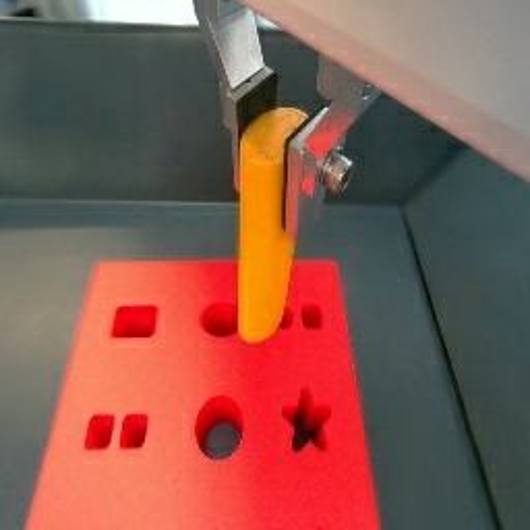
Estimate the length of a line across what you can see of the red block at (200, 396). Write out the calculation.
Real size: about 22.6 cm
Edges: (61, 396), (357, 396)
Apparent size = 357 - 61 = 296 px
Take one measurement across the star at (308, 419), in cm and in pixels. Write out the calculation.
Real size: about 3.3 cm
Edges: (286, 419), (328, 419)
Apparent size = 328 - 286 = 42 px
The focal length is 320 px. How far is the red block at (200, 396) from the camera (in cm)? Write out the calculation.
Distance = focal length * real size / apparent size = 320 * 22.6 / 296 = 24.4 cm
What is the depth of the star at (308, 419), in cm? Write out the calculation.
Distance = focal length * real size / apparent size = 320 * 3.3 / 42 = 25.1 cm
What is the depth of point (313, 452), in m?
0.230
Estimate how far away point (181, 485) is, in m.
0.217
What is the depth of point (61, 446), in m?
0.225
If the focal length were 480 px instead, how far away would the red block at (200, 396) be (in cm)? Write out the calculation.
Distance = focal length * real size / apparent size = 480 * 22.6 / 296 = 36.6 cm
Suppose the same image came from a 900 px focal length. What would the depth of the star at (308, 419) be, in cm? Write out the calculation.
Distance = focal length * real size / apparent size = 900 * 3.3 / 42 = 70.7 cm
